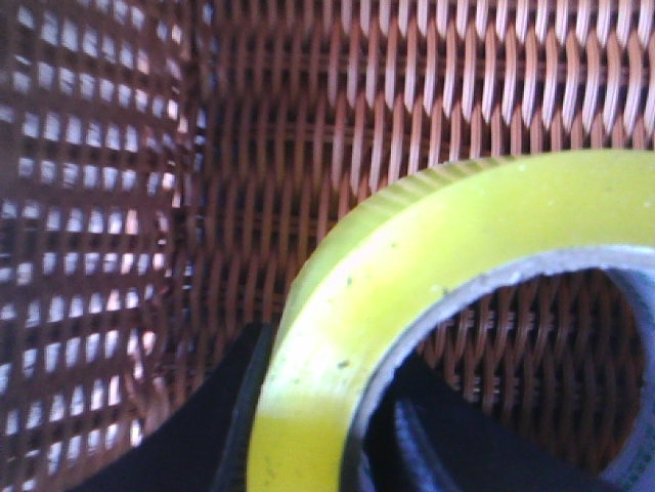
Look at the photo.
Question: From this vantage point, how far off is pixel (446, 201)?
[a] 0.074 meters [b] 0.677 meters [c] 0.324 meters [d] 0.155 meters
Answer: a

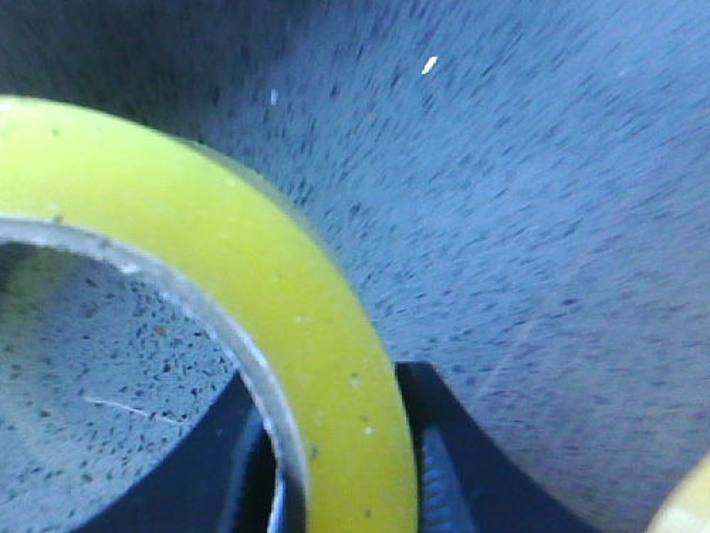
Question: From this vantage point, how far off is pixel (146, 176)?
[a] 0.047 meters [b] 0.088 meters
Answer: b

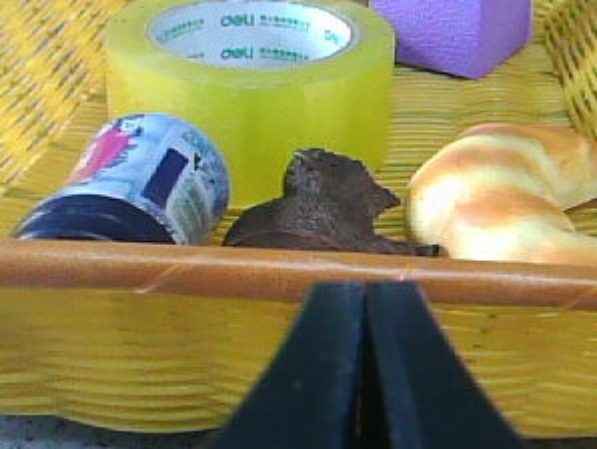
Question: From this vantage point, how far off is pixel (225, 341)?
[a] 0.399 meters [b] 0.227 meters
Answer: b

